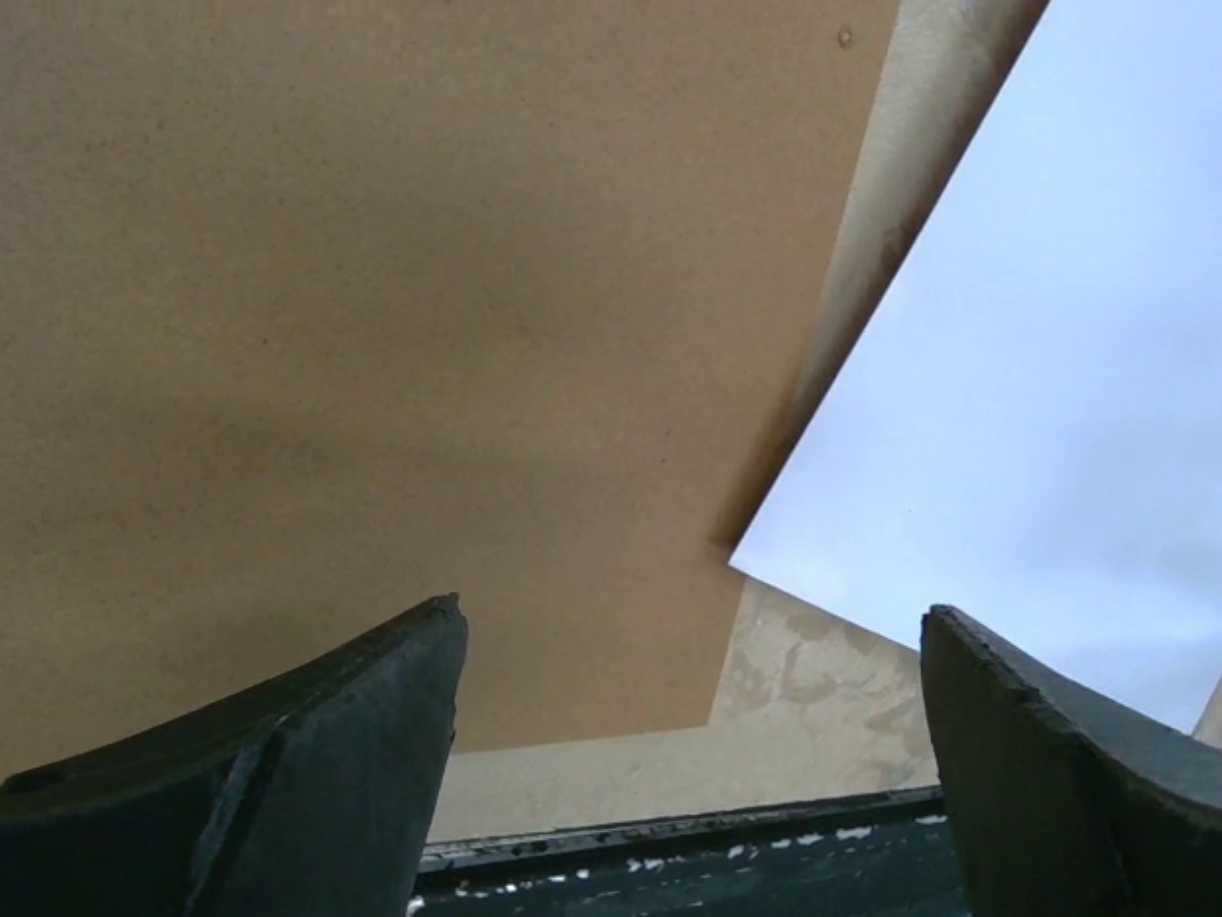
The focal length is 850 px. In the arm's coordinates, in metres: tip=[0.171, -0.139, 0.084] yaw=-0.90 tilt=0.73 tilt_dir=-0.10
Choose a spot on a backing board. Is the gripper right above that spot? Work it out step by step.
Backing board: pixel (286, 296)
Where the gripper would land: (551, 500)
Offset right in the image ≈ -0.050 m
Offset up in the image ≈ 0.051 m
Image right, in the arm's axes = (cos(yaw), sin(yaw)) = (cos(-0.90), sin(-0.90)) = (0.622, -0.783)
Image up, in the arm's axes = (-sin(yaw), cos(yaw)) = (0.783, 0.622)
Move = offset right × image right + offset up × image up = -0.050 × (0.622, -0.783) + 0.051 × (0.783, 0.622) = (0.009, 0.071) m
Target = tip + move = (0.171, -0.139) + (0.009, 0.071) = (0.180, -0.068) m
Distance to move = √(0.009² + 0.071²) = 0.072 m
Lined up (within 0.02 m)? 0.072 ≥ 0.02, so no
